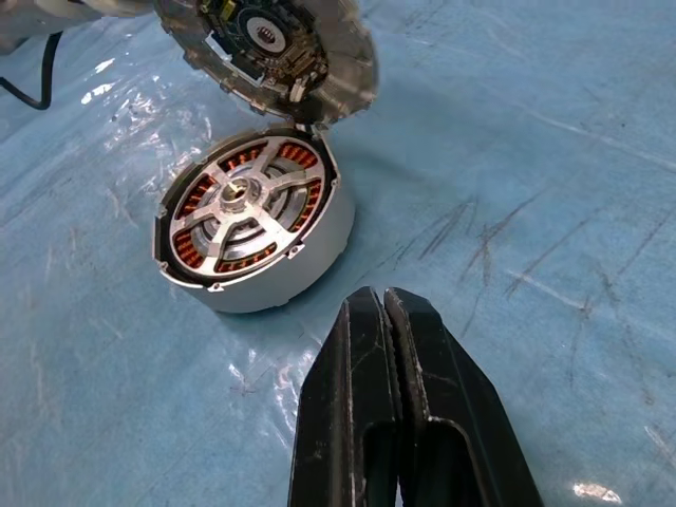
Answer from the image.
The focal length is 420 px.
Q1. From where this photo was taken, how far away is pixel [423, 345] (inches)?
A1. 2.8

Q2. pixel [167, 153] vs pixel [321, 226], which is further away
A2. pixel [167, 153]

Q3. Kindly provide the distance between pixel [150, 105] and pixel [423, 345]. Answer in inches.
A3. 14.1

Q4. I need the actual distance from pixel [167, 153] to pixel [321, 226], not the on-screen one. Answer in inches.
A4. 7.2

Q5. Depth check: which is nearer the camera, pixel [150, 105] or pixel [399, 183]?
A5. pixel [399, 183]

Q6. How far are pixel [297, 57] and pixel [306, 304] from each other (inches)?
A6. 4.0

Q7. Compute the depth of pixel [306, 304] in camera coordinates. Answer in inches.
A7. 7.1

